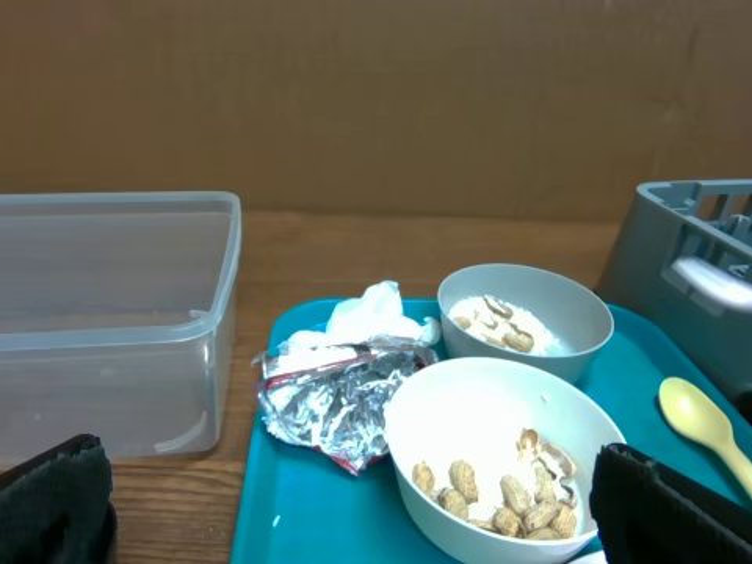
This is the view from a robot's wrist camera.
is the yellow spoon on the gripper's right side
Answer:
Yep.
How much do the fingers need to go left or right to get in line with the foil?
Answer:
For the foil: 1.4 centimetres left.
From the tips of the fingers, how far forward along the approach axis is the foil?
Answer:
About 17.8 centimetres, forward only.
After a 12 centimetres push forward along its pointing axis, is the end effector still shy of the yellow spoon?
Answer:
Yep.
